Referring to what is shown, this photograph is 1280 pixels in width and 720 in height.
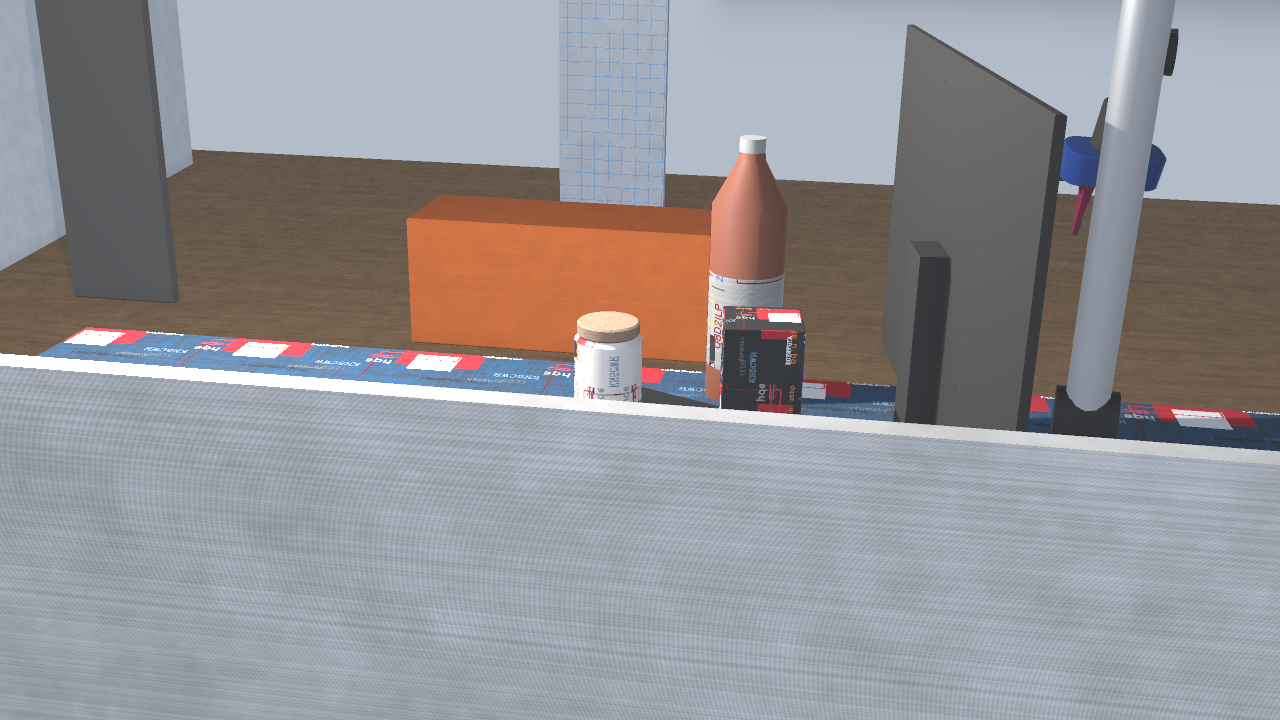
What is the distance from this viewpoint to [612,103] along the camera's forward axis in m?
4.264

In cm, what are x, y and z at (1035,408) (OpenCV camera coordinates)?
(47.1, 5.8, 157.2)

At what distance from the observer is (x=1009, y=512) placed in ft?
2.501

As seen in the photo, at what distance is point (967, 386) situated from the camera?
3.519 feet

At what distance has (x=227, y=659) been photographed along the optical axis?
2.914ft

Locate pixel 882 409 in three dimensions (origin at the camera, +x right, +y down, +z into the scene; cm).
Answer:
(28.7, 5.9, 156.1)

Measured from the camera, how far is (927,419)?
1199 millimetres

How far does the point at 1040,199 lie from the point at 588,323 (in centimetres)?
62.9

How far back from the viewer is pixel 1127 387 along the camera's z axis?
3.449m

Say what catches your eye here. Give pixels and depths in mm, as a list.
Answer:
- monitor [975,238]: 1057 mm

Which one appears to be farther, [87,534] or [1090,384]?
[1090,384]

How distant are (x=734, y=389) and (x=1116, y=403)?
0.376 metres

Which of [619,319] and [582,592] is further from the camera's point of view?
[619,319]

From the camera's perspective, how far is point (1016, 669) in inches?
31.32

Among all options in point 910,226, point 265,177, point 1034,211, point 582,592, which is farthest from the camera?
point 265,177

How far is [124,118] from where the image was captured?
12.473ft

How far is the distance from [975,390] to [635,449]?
37.4 cm

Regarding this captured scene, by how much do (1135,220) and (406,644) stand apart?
75.1 cm
